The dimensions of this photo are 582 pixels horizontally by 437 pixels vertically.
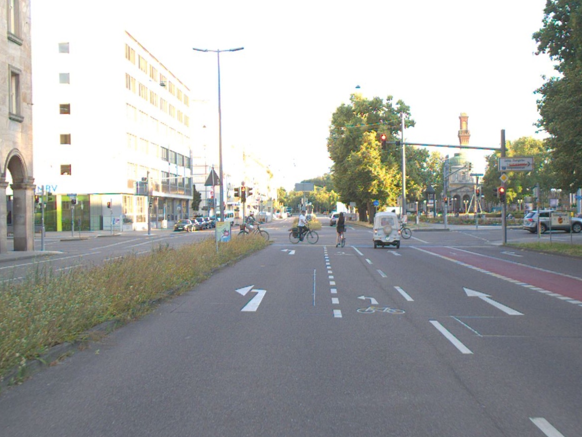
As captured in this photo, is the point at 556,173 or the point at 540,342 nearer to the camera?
the point at 540,342

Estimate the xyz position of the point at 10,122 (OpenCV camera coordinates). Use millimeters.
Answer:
(-14161, -4604, 41068)

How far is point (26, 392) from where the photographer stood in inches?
282

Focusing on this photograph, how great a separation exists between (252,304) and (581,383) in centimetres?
726

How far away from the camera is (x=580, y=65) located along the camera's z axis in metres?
33.3

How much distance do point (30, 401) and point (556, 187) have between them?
2903 centimetres

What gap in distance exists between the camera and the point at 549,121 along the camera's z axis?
132 feet

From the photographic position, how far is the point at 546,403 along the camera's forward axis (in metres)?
6.74

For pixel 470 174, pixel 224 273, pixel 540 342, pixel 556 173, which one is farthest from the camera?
pixel 470 174

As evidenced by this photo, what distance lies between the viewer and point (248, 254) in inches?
1207

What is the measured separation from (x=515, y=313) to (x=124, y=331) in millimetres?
6226

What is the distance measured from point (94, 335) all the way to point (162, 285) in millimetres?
5165

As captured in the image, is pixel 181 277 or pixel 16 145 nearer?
pixel 181 277

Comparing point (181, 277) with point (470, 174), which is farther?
point (470, 174)

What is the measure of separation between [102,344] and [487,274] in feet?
46.2

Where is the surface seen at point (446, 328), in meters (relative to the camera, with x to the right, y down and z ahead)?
(2.17, 1.46, 11.21)

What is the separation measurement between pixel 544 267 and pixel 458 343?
15.8 meters

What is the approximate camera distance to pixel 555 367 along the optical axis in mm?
8344

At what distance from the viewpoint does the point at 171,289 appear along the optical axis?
1560cm

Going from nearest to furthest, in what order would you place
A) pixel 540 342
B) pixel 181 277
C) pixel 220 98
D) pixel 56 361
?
pixel 56 361 < pixel 540 342 < pixel 181 277 < pixel 220 98

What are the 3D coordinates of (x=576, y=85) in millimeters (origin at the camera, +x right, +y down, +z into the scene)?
(11699, -5180, 32740)

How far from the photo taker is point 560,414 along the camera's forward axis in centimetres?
642

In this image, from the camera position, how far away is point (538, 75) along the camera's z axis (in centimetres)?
4240
